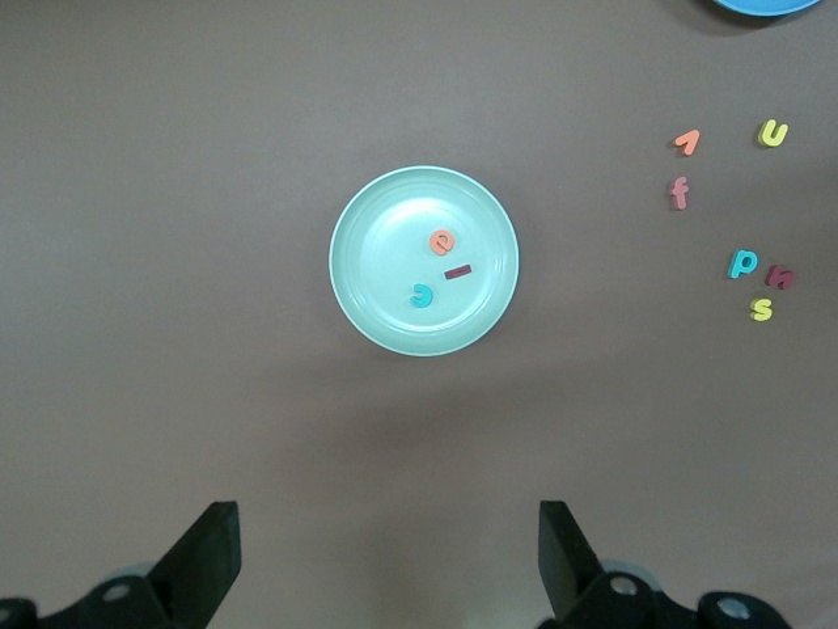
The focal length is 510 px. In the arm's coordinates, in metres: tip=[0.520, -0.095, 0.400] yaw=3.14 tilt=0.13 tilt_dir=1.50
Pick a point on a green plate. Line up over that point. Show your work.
Green plate: at (373, 316)
Where the gripper would land: (416, 300)
Gap right in the image ≈ -0.046 m
Gap up in the image ≈ -0.016 m
Image right, in the arm's axes = (cos(yaw), sin(yaw)) = (cos(3.14), sin(3.14)) = (-1.000, 0.002)
Image up, in the arm's axes = (-sin(yaw), cos(yaw)) = (-0.002, -1.000)
Move = gap right × image right + gap up × image up = -0.046 × (-1.000, 0.002) + (-0.016) × (-0.002, -1.000) = (0.046, 0.016) m
Target = tip + move = (0.520, -0.095) + (0.046, 0.016) = (0.566, -0.079) m
Distance to move = √(0.046² + 0.016²) = 0.049 m
Lined up already (within 0.02 m)? 0.049 ≥ 0.02, so no
